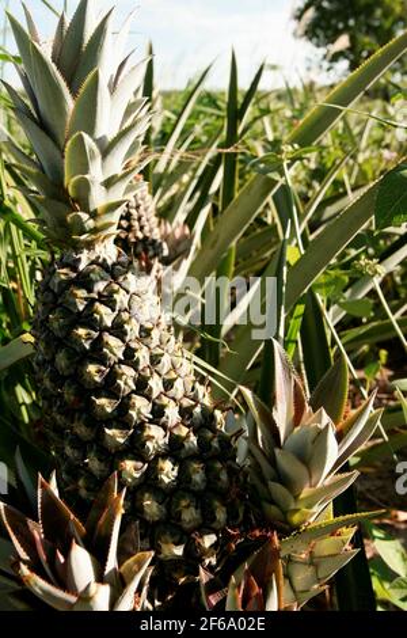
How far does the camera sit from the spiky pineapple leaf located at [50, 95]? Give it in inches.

The distance from the camera to the spiky pineapple leaf located at [50, 95] is 26.3 in.

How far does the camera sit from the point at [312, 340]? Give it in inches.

The distance from the camera to the point at [312, 340] is 34.7 in.

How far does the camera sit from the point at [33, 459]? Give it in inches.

The distance from the camera to the point at [33, 459] is 31.7 in.

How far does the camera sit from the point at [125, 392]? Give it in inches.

The distance from the camera to the point at [125, 392] is 25.9 in.

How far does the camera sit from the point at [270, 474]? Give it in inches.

The distance from the camera to the point at [270, 474] is 26.5 in.

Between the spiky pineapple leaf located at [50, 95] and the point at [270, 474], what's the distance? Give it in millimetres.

The Euclidean distance from the spiky pineapple leaf located at [50, 95] to the point at [270, 474] measures 274 mm.

